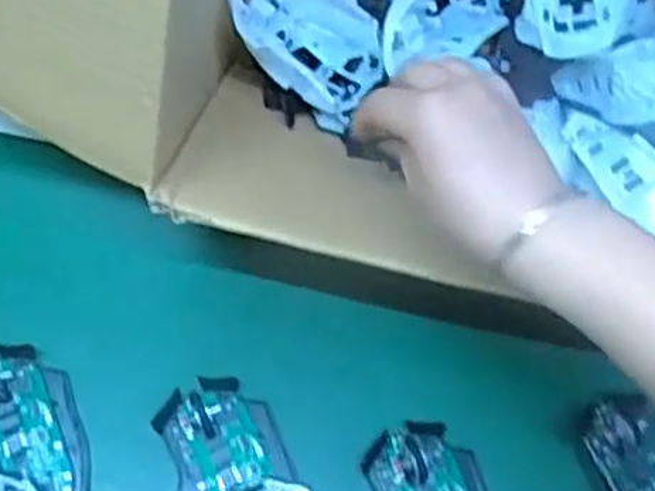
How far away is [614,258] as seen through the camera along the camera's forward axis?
364 mm

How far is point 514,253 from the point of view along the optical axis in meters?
0.380

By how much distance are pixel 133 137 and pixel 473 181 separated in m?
0.175

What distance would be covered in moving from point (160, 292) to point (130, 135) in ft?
0.549

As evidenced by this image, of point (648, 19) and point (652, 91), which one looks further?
point (648, 19)

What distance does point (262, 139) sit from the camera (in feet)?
1.766

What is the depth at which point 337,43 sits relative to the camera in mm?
565

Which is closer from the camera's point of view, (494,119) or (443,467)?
(494,119)

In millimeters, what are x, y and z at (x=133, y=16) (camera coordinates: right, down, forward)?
(-94, -111, 414)

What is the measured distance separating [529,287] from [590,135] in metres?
0.150

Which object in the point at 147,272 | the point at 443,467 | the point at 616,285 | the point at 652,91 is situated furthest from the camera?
the point at 147,272

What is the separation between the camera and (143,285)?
58.7cm

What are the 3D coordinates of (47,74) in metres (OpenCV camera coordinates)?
(-0.150, -0.092, 0.457)

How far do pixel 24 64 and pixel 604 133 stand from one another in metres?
0.321

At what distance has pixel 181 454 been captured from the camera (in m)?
0.515

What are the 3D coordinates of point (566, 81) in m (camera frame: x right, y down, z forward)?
(0.148, -0.102, 0.538)

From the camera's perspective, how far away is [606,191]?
48.5 cm

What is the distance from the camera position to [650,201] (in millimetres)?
470

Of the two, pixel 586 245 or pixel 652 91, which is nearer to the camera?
pixel 586 245

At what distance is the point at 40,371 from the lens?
53.2cm

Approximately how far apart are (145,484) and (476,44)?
0.347 m

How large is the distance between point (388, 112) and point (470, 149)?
4.5cm

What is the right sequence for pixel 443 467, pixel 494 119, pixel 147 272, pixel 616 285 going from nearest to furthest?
pixel 616 285
pixel 494 119
pixel 443 467
pixel 147 272
